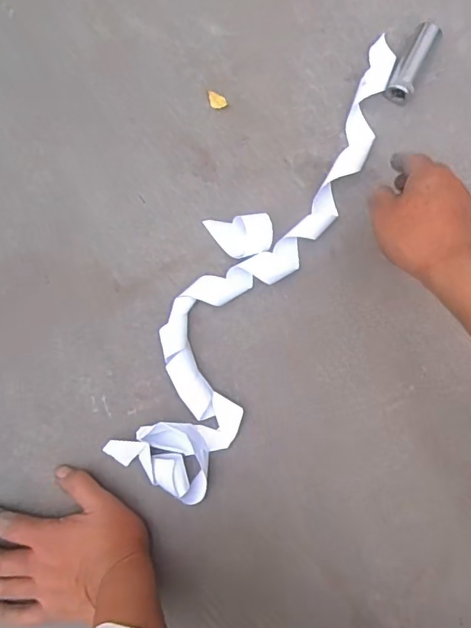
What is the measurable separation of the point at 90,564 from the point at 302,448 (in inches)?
8.04

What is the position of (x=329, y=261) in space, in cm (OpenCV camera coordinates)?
(9.3, -5.2, 48.3)

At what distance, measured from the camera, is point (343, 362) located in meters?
0.48

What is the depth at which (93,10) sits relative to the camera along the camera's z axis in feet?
1.63

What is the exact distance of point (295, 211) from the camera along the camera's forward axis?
1.563 feet

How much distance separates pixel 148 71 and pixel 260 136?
13.2 centimetres

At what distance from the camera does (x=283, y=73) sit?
493 millimetres

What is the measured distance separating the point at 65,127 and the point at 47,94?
0.04m

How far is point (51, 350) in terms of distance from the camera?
18.68 inches

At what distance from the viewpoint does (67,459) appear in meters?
0.46

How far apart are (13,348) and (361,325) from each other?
13.10 inches

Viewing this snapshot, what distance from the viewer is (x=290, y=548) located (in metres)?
0.47

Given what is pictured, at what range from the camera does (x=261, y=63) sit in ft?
1.62

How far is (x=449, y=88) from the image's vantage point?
0.50 metres

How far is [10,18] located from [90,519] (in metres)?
0.49

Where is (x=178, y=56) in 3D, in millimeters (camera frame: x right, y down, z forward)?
(-57, -261, 492)

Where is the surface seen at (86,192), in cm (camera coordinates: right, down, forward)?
(-14.7, -12.1, 48.9)

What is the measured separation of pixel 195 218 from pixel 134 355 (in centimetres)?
14.4
